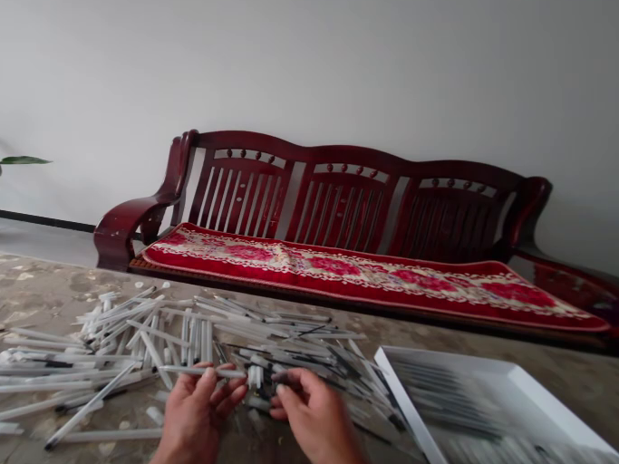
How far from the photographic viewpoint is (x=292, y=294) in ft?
3.11

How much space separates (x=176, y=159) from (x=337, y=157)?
77.5 centimetres

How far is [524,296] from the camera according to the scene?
4.639 feet

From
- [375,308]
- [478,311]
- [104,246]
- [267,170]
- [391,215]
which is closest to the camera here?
[104,246]

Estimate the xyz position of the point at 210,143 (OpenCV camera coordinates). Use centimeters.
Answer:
(-47.4, -57.6, 127.9)

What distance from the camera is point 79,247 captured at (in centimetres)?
149.3

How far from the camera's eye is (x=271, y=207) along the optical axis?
138.8 cm

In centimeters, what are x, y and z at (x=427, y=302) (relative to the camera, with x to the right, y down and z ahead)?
(37.4, 30.4, 112.4)

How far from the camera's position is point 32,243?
136.2 cm

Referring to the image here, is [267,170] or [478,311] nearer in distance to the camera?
[478,311]

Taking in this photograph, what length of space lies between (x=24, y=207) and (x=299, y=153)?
1.54 metres

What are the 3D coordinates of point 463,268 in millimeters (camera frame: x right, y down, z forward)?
(701, 219, 1619)

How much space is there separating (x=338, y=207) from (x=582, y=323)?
960 mm

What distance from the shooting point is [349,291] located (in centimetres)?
104.5

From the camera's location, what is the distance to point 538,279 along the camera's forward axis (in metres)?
1.54

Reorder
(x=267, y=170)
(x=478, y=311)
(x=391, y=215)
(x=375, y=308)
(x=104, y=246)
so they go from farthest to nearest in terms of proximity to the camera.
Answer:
(x=391, y=215) → (x=267, y=170) → (x=478, y=311) → (x=375, y=308) → (x=104, y=246)

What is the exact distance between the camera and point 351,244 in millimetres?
1518

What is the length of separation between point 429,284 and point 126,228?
1.17 m

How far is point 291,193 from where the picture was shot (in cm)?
139.7

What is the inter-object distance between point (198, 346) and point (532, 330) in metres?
1.11

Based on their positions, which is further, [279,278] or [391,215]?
[391,215]

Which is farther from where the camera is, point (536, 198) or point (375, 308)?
point (536, 198)

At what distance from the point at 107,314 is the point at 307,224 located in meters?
1.06
